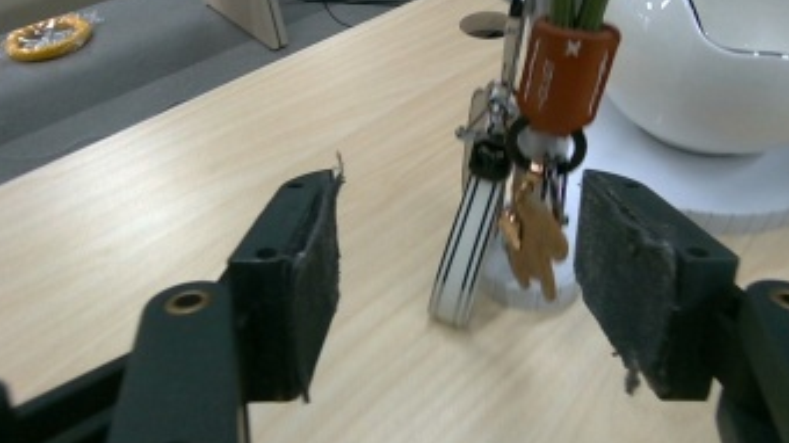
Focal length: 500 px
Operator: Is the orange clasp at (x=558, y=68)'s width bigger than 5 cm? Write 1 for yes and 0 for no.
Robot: 0
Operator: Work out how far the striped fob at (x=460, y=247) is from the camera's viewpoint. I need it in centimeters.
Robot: About 20.4 cm.
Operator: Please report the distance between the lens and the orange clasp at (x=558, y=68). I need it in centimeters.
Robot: I'd estimate 14.4 cm.
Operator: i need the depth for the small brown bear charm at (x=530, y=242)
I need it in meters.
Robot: It's about 0.187 m away.
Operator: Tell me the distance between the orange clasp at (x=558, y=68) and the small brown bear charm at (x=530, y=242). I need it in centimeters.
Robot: Just about 7.0 cm.
